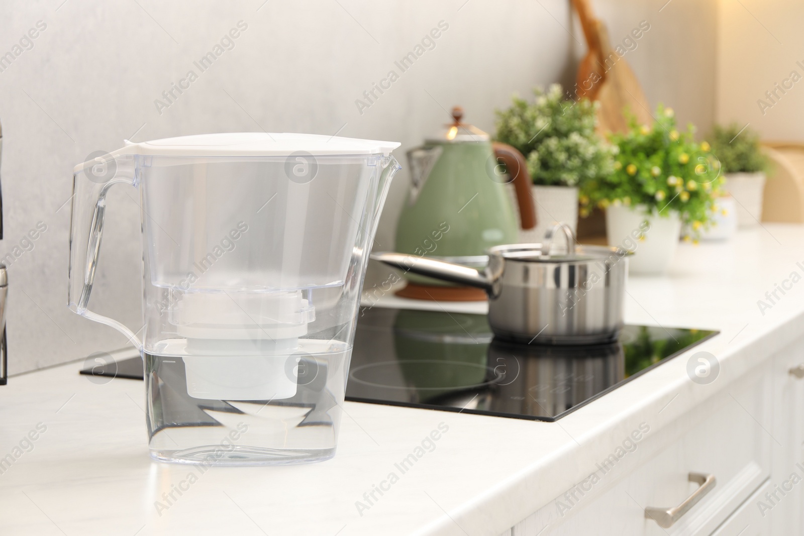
Is the green electric kettle's width bigger than 0.6 meters? True or false? false
Is the breadth of the white flower pot at column 650, row 235 smaller than 0.2 meters? True or false? true
I'm wondering whether the transparent plastic pitcher is less wide than 0.1 meters. True or false? false
How far from the camera would you say the transparent plastic pitcher is (meters)? Just the number. 1.01
Looking at this photo, what's the depth of the saucepan lid at column 557, row 249 (meters)? Just the number. 1.57
Which is nearer to the camera, would you say: the white flower pot at column 650, row 235 or the stainless steel saucepan? stainless steel saucepan
How far is the green electric kettle from where the picture was taken (meters)? Just the number. 1.75
Work out how far the white jug lid at column 254, row 146 is from the camera's viewpoint. (Unit: meters) Just the number. 1.00
